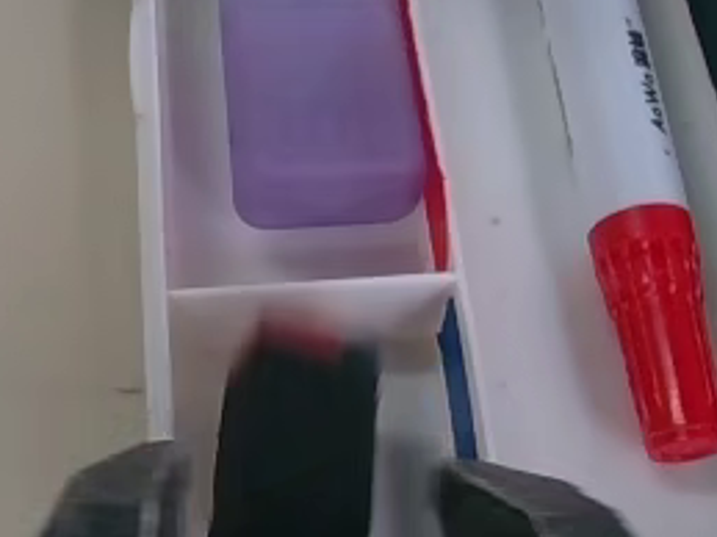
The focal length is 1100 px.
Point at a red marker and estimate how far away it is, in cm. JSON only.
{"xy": [599, 73], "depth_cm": 14.6}
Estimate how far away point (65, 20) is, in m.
0.16
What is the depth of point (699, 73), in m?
0.15
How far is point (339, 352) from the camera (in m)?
0.11
